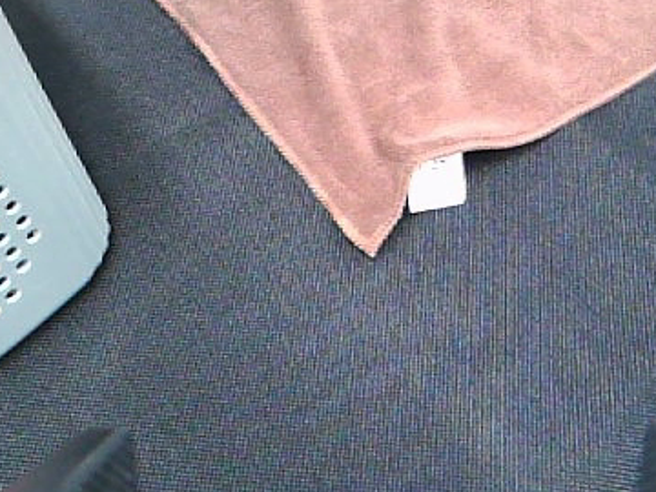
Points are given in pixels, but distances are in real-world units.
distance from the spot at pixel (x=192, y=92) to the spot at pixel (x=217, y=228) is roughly 3.6 inches
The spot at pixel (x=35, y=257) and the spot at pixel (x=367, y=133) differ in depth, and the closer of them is the spot at pixel (x=35, y=257).
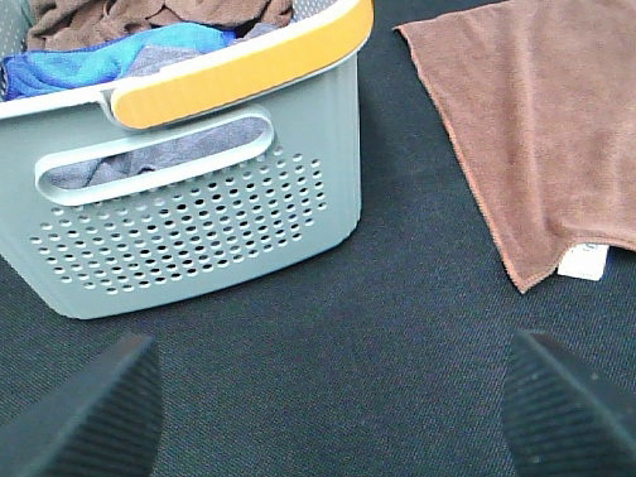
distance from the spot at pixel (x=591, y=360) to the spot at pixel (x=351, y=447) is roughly 6.1 inches
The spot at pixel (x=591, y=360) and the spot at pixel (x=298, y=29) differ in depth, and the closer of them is the spot at pixel (x=298, y=29).
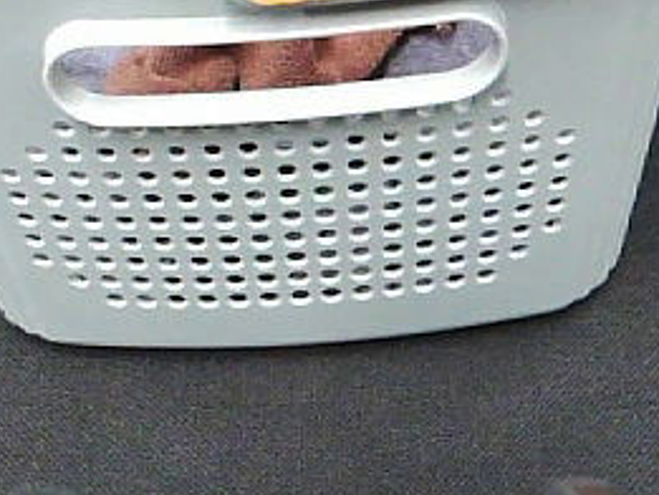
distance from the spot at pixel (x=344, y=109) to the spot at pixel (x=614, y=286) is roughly 6.3 inches
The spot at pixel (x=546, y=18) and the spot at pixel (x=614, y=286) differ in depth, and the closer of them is the spot at pixel (x=546, y=18).
